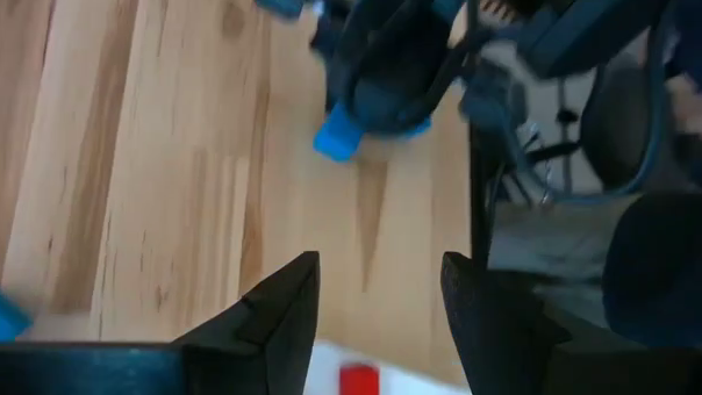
Prompt: Point (206, 182) vs point (465, 311), which is nearer the lens?
Response: Point (465, 311) is closer to the camera.

Prompt: What is the distance between the camera and point (159, 258)? Report lengths in metres.
Response: 0.251m.

Prompt: between point (240, 41) and point (394, 92) which is further from camera
Response: point (240, 41)

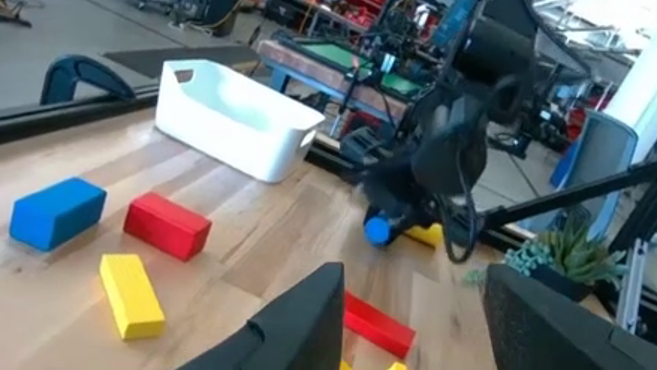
Prompt: Point (12, 59) vs point (169, 108), which is nearer the lens?
Response: Point (169, 108) is closer to the camera.

Prompt: What is the distance between the camera and point (30, 84)? Report lengths in metres.
Response: 2.845m.

Prompt: between point (208, 216) and point (608, 354) which is further from camera
Response: point (208, 216)

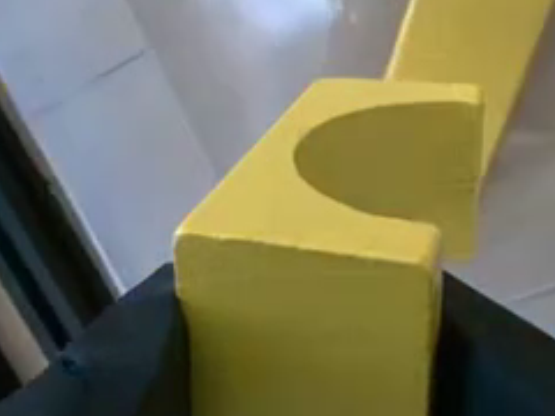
Prompt: Point (292, 137) vs point (327, 202), which is nearer the lens?
Response: Point (327, 202) is closer to the camera.

Prompt: What is the distance between the camera and point (105, 151)? Report lengths in metres.
Response: 0.227m.

